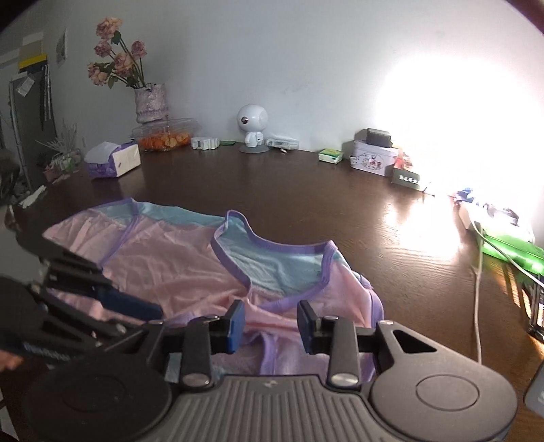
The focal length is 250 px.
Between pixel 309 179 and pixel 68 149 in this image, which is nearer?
pixel 309 179

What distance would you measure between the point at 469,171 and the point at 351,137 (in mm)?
317

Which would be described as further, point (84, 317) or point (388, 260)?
point (388, 260)

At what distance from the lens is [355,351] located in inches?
2.73

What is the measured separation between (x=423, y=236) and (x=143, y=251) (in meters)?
0.39

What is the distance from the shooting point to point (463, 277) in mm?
253

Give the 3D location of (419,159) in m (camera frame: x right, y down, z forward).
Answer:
(0.316, -0.185, 0.452)

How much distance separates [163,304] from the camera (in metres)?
0.23

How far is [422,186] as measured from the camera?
0.45 m

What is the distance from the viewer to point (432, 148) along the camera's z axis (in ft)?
1.58

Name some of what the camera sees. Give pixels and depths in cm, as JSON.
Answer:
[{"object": "tissue box", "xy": [114, 160], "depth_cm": 53.0}, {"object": "printed tin", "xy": [372, 162], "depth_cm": 51.9}]

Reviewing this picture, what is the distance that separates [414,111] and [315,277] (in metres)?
0.50

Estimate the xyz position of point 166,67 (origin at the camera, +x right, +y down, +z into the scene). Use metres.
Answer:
(-0.412, -0.706, 0.754)

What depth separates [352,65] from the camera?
1.577ft

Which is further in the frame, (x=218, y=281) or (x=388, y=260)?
(x=388, y=260)

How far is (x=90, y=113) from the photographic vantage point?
1321mm

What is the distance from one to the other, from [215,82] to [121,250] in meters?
0.68

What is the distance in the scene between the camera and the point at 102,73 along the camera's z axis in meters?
0.64
